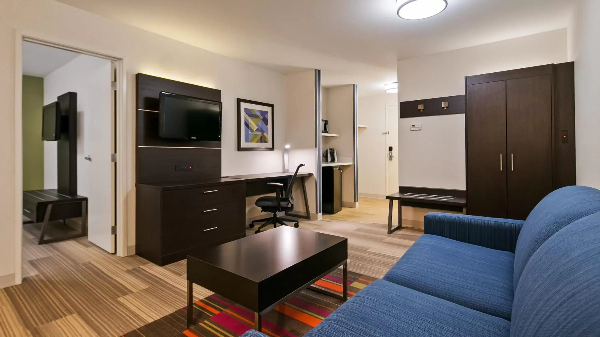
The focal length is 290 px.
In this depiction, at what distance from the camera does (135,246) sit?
10.9 ft

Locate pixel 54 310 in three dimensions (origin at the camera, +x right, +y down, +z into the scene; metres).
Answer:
(-1.76, 1.02, 2.10)

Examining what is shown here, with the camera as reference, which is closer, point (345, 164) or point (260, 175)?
point (260, 175)

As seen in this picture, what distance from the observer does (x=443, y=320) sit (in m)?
1.13

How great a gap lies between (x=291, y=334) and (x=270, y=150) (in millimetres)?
3638

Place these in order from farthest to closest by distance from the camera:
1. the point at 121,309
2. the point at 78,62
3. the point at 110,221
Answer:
the point at 78,62
the point at 110,221
the point at 121,309

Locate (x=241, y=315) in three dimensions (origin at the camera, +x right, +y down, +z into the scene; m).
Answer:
(-0.40, 1.01, 2.02)

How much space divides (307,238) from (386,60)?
11.2 ft

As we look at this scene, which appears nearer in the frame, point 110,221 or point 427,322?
point 427,322

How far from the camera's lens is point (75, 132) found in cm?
410

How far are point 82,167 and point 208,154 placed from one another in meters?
1.75

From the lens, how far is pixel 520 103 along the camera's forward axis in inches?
123

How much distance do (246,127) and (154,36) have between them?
1718 millimetres

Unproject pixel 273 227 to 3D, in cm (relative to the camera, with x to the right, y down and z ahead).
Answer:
(-42, 91, 456)

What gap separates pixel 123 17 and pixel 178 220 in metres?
2.20

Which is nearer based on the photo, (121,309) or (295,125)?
(121,309)

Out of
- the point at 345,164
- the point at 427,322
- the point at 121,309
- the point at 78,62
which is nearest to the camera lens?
the point at 427,322

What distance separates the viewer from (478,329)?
1.08 m

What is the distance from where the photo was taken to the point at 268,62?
462 centimetres

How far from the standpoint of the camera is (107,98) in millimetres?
3250

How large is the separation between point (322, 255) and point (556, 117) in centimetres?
288

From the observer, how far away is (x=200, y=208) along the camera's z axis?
10.8 ft

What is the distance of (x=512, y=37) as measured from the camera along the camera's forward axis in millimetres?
3650
